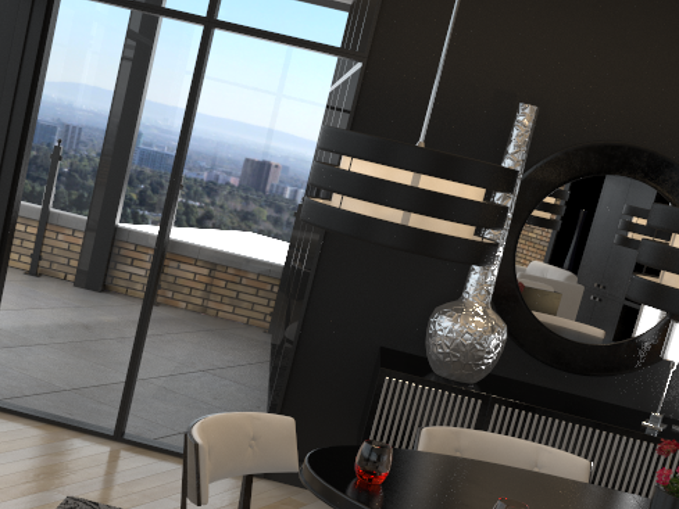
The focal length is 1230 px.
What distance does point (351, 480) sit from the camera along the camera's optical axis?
10.9 feet

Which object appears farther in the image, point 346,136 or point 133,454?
point 133,454

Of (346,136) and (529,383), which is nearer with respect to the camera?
(346,136)

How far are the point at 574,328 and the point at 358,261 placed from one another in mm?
1035

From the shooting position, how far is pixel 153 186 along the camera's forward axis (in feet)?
19.0

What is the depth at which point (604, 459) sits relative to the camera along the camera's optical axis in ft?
17.2

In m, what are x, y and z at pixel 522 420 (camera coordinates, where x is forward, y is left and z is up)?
(5.24, -0.77, -0.71)

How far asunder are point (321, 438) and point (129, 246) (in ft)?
4.28

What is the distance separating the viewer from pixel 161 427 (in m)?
5.88

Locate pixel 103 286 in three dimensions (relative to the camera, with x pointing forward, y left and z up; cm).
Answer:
(583, 113, -15)

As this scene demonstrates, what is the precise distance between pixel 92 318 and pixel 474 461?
2538 mm

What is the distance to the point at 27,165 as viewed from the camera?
5.78 m

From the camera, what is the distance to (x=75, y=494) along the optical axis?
4933 mm

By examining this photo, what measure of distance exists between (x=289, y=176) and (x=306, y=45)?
0.60 m

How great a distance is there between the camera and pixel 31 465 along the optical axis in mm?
5160

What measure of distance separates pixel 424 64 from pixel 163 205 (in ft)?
4.47

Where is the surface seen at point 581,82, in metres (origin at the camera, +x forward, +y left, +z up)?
(5.71, -1.07, 0.76)

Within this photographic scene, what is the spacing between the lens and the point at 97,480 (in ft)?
17.0

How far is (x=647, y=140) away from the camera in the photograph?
5724mm

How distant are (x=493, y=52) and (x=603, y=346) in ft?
4.70

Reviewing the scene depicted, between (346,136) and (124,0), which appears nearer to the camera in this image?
(346,136)
